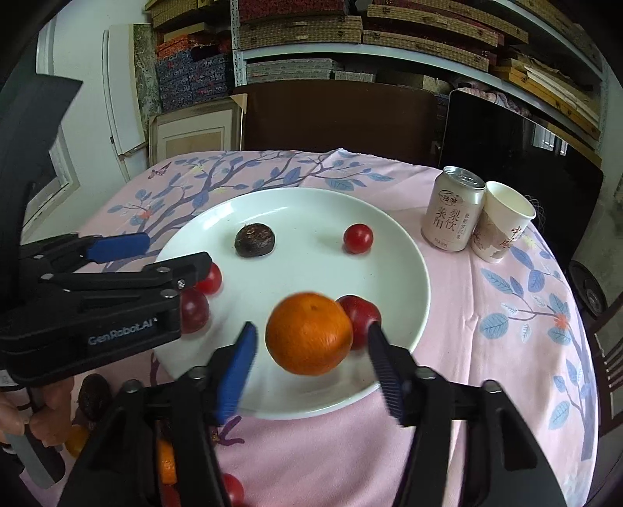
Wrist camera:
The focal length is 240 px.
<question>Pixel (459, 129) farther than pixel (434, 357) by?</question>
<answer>Roughly 49.2cm.</answer>
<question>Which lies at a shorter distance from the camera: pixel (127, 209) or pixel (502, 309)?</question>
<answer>Pixel (502, 309).</answer>
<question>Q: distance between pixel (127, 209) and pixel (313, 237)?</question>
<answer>Roughly 36.2cm.</answer>
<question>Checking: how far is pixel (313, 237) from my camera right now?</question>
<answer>Roughly 26.5cm.</answer>
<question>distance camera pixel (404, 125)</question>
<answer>Roughly 79.2cm.</answer>
